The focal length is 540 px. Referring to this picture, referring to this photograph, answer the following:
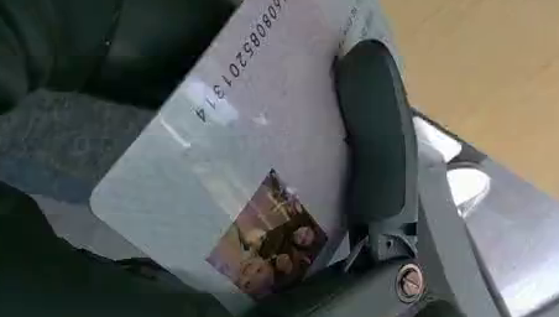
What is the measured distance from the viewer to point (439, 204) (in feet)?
4.570

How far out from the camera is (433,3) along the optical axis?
0.270 metres

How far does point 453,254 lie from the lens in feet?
4.220

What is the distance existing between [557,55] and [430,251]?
0.987 meters

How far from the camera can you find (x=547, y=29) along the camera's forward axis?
298 mm

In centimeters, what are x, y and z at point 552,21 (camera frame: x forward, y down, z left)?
(29.4, -8.1, -15.9)

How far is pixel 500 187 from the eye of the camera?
1840mm

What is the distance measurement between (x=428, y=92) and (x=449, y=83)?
14 mm

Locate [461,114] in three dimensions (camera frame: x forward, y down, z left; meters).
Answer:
(0.341, -0.029, -0.120)

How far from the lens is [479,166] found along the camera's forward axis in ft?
5.595

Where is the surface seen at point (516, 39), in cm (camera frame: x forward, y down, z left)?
(30.0, -7.1, -13.9)

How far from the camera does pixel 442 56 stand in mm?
299

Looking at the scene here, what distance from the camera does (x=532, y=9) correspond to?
0.935 feet

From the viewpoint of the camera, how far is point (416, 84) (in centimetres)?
31.0
